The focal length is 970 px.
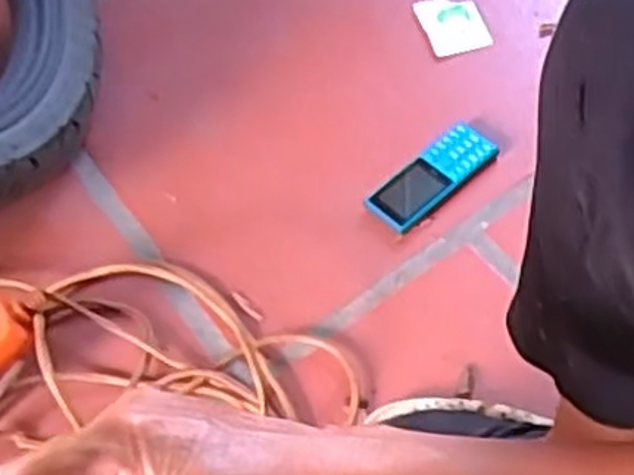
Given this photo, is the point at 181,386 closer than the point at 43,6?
Yes

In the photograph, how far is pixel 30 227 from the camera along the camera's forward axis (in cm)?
88.8

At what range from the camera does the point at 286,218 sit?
2.854 ft

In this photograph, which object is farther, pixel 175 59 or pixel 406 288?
pixel 175 59

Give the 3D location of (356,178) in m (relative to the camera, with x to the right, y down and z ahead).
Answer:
(0.036, -0.054, 0.879)

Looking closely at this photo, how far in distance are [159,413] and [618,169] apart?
0.190 meters

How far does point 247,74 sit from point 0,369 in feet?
1.233

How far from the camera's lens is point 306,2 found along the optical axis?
3.402ft

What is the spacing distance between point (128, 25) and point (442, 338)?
512mm

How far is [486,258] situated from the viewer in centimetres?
82.4

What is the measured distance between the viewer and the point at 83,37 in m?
0.961

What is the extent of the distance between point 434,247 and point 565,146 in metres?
0.458

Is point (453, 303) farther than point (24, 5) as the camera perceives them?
No

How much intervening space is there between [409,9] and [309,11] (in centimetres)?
10.8

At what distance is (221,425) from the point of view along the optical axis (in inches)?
14.37

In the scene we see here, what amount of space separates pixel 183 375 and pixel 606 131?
1.705 feet

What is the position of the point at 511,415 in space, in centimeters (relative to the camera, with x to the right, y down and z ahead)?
(14.4, 13.2, 71.3)

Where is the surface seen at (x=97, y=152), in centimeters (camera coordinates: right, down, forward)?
(-20.5, -8.2, 94.2)

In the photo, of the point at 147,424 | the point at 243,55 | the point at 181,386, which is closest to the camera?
the point at 147,424

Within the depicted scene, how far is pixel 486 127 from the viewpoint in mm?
898

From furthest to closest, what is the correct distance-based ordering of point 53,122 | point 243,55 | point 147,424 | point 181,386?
point 243,55, point 53,122, point 181,386, point 147,424

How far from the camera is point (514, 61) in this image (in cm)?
94.3

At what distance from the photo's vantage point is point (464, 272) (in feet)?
2.680
